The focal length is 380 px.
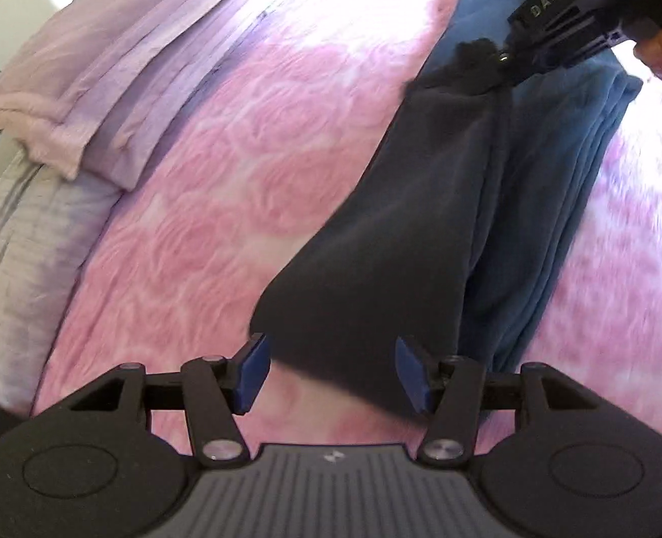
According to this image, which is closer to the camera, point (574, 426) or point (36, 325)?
point (574, 426)

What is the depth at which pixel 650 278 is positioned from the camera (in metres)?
0.195

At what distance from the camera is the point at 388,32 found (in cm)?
44.0

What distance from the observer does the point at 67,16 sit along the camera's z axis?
40.2cm

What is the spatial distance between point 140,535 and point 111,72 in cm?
55.9

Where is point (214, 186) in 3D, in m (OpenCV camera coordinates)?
(-0.130, -0.091, 0.401)

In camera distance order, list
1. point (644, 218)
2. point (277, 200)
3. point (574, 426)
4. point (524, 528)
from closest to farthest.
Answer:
point (524, 528) → point (574, 426) → point (644, 218) → point (277, 200)

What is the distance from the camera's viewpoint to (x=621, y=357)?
18.6 cm

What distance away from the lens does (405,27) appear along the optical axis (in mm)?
432

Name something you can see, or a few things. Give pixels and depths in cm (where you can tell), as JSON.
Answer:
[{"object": "pink bedspread", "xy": [220, 190], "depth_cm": 39.3}, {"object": "blue cloth", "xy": [558, 170]}]

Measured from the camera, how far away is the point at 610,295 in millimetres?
207

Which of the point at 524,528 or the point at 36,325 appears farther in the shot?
the point at 36,325

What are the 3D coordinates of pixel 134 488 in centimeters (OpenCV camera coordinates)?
(-3.2, 3.6, 4.8)

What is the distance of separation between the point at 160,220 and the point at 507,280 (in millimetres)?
370

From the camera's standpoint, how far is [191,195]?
409mm

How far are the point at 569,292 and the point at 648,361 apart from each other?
0.078m

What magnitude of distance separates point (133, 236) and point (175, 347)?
0.183 m

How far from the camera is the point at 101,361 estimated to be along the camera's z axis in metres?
0.345
